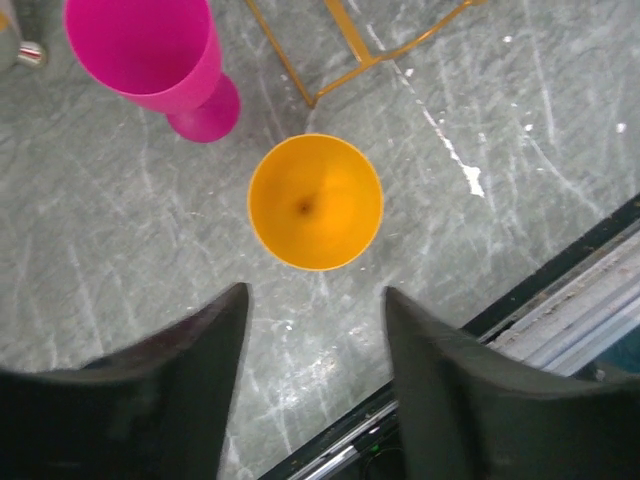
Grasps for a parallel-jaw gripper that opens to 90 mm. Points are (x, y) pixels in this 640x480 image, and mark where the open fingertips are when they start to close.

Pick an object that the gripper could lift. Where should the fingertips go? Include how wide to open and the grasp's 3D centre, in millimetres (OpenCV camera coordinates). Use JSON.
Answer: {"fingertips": [[335, 134], [352, 264]], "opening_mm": 90, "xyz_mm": [17, -29, 270]}

